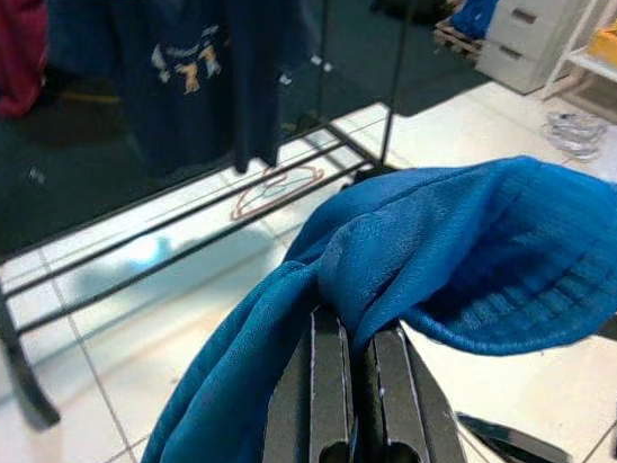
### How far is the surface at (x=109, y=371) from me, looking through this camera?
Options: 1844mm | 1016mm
1016mm

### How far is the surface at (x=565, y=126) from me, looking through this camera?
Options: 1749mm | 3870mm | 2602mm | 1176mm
1749mm

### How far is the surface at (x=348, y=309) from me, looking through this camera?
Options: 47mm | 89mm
89mm

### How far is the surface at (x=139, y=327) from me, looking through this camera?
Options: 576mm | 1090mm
1090mm

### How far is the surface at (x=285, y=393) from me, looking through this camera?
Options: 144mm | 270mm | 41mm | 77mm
77mm

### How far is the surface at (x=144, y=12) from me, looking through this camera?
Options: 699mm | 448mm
699mm

